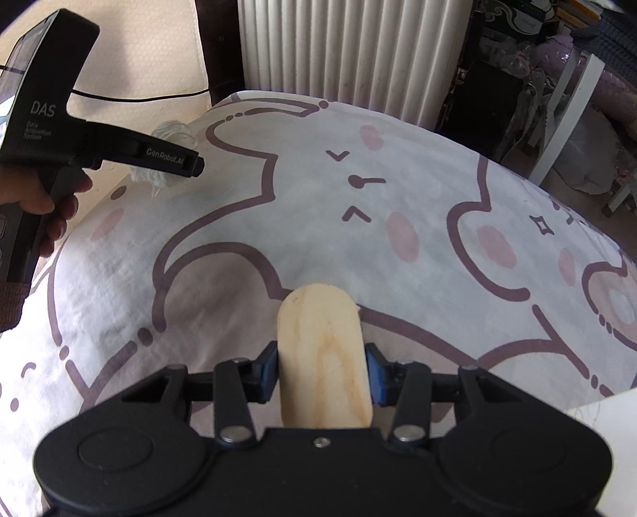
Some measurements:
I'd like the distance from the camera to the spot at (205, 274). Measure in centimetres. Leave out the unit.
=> 21
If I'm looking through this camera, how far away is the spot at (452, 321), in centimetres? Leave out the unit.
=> 20
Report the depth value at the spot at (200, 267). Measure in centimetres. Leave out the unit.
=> 21
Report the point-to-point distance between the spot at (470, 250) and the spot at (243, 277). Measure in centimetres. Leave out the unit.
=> 19
